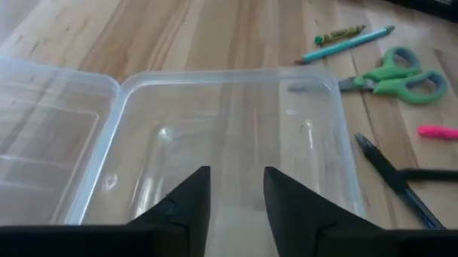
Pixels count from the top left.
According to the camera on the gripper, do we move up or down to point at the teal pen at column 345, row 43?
Up
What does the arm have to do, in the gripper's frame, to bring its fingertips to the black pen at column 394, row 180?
13.0 cm right, then 4.3 cm down, then 7.4 cm forward
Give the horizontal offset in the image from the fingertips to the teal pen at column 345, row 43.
13.5 cm right
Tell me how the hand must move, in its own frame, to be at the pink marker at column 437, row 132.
20.3 cm right, then 2.1 cm down, then 12.7 cm forward
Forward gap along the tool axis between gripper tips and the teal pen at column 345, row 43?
Around 20.3 cm
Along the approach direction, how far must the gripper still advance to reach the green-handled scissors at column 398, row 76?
Around 17.4 cm
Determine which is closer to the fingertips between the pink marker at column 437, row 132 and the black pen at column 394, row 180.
The black pen
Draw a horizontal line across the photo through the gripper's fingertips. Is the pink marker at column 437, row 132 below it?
No
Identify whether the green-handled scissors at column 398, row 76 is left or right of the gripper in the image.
Right
